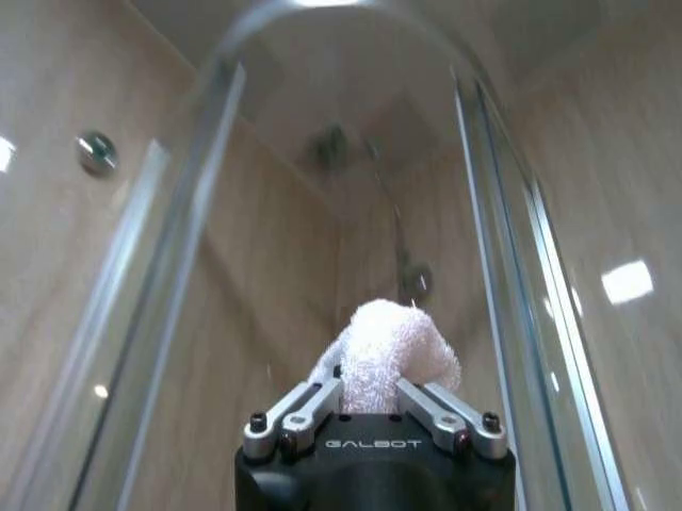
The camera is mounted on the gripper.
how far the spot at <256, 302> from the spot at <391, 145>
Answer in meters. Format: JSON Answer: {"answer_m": 0.729}
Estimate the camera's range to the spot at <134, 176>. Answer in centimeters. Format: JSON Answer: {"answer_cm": 102.6}
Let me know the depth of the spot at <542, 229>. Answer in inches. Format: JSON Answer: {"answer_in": 39.5}
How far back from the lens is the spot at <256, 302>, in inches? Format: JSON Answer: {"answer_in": 48.6}
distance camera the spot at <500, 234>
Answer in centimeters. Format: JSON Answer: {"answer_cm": 65.2}
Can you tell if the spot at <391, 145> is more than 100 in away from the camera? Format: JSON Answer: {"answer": false}
